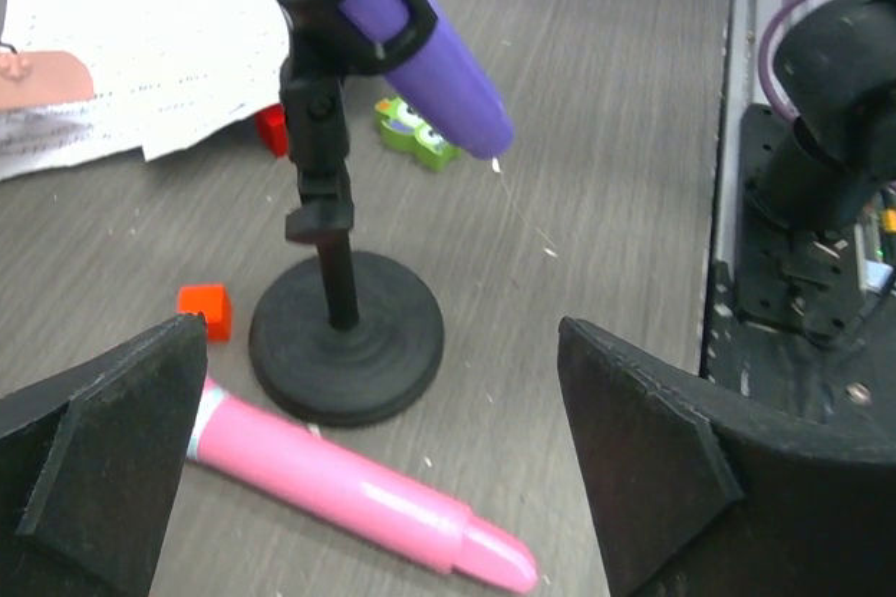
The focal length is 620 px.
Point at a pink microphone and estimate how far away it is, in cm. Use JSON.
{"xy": [351, 482], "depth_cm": 28.6}
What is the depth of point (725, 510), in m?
0.076
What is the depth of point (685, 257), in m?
0.399
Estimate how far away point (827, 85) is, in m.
0.311
